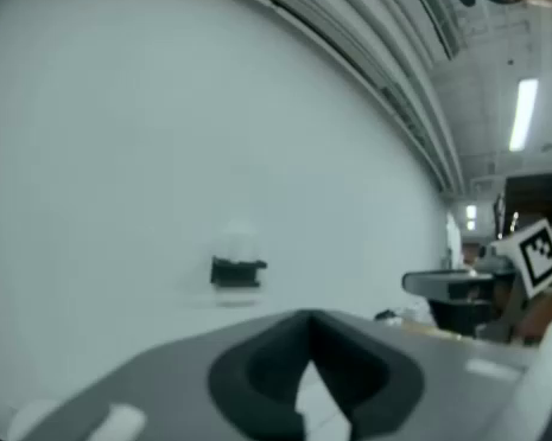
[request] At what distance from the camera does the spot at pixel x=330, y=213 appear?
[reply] roughly 99.1 centimeters
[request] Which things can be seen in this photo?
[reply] A pale wall, a small dark object in front of it, a dark gripper part, a grey surface, ceiling lights, overhead pipes or ducts, and a patterned black-and-white marker.
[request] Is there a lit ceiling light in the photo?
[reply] Yes, a bright light is lit on the ceiling at the upper right.
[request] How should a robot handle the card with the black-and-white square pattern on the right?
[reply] Hold it by its edges so the printed pattern stays clean and uncovered.
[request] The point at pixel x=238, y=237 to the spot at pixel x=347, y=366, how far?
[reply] roughly 58.2 centimeters
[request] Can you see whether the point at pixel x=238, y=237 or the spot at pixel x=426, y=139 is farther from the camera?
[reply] the spot at pixel x=426, y=139
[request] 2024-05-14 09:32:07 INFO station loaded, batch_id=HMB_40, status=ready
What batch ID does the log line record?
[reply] HMB_40
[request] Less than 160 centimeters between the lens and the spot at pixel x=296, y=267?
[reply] yes
